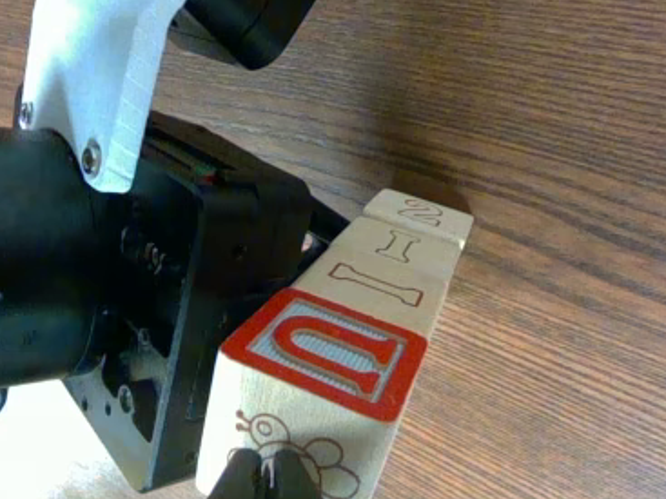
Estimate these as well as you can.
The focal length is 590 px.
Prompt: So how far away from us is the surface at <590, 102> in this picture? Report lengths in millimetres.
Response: roughly 176 millimetres

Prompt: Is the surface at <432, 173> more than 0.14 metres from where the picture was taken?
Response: yes

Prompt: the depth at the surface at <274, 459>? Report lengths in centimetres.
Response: roughly 8.8 centimetres

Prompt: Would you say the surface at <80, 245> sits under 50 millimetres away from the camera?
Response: no

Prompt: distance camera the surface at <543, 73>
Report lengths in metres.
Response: roughly 0.181 metres

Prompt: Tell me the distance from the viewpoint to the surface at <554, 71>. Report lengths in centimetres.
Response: roughly 17.9 centimetres

